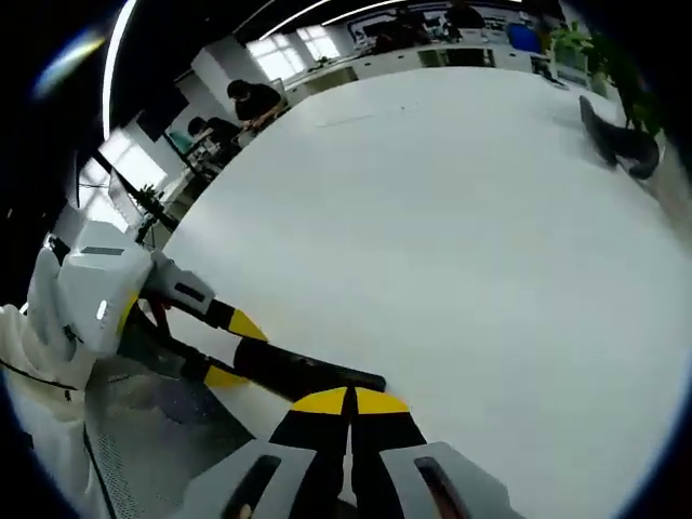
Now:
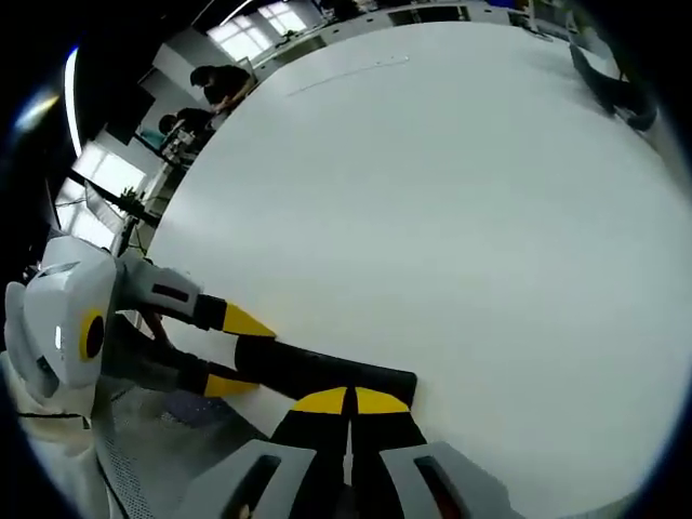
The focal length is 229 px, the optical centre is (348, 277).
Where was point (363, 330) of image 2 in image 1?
[346, 343]
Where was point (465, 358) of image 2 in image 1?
[431, 375]
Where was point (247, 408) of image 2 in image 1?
[233, 401]
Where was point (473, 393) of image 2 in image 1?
[436, 407]
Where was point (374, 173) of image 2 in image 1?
[376, 211]
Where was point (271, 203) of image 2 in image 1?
[284, 226]
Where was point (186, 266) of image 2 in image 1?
[197, 270]
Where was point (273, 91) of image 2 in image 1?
[299, 120]
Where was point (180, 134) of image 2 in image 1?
[206, 143]
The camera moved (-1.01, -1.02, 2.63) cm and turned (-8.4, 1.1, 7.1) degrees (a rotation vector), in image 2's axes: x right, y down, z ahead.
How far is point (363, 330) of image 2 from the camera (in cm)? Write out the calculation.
In image 1: (346, 343)
Lens distortion: small
With the camera's turn undone = (346, 343) rotated by (8.4, -1.1, -7.1) degrees = (348, 308)
Shift in y = 308 − 330 = -22 px
Pixels from centre = 308 − 277 = 31 px
Depth = (focal length × move down − pixels from centre × move ahead) / shift = (229 × (-1.02) − 31 × 2.63) / (-22) = (-233.58 − 81.53) / (-22) = -315.11 / (-22) = 14.3 cm
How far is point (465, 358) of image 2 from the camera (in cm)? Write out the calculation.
In image 1: (431, 375)
Lens distortion: too large to triangulate
Depth by eye ≈ 11.5 cm
